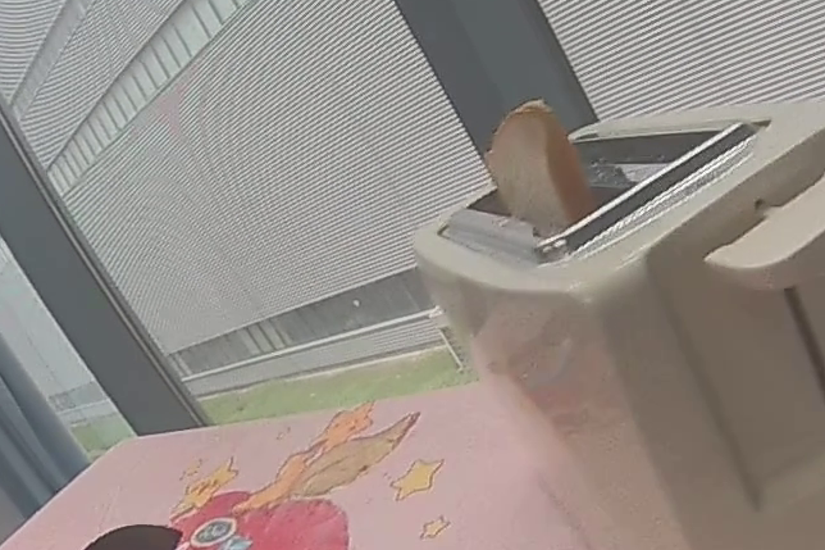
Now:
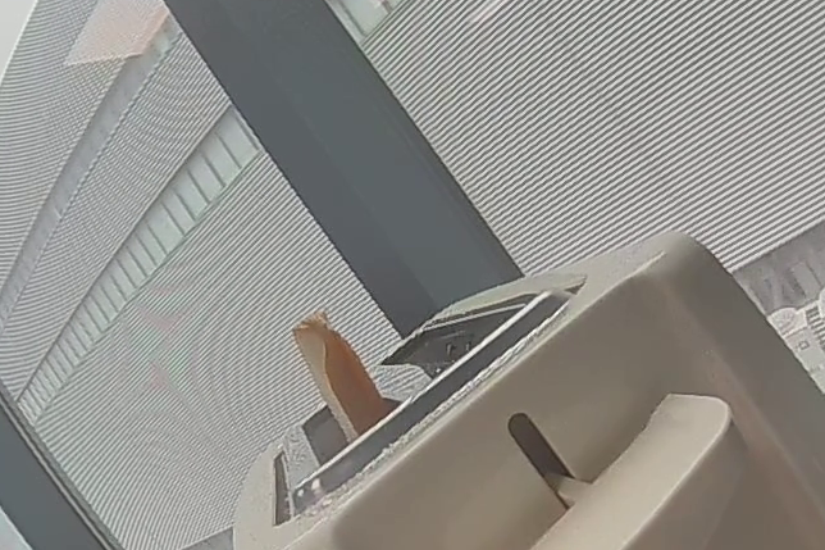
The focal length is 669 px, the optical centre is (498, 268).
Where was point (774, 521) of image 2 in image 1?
out of view
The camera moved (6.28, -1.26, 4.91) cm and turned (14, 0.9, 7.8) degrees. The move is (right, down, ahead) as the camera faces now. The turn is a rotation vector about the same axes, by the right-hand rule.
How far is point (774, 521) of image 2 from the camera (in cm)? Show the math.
Match in image 1: out of view, so can't triangulate
Depth ~ 12.8 cm
